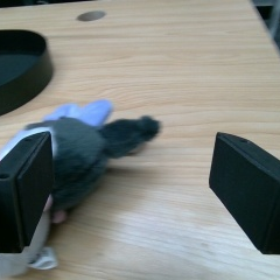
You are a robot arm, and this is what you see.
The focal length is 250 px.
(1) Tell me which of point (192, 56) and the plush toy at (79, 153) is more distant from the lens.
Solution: point (192, 56)
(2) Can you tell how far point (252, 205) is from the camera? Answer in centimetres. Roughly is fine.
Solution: 8 centimeters
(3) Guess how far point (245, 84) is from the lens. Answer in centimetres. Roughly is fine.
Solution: 25 centimeters
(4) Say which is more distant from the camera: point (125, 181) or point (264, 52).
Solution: point (264, 52)
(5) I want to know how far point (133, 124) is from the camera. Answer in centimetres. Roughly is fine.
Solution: 16 centimeters
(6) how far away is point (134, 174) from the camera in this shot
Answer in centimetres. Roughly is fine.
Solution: 18 centimeters
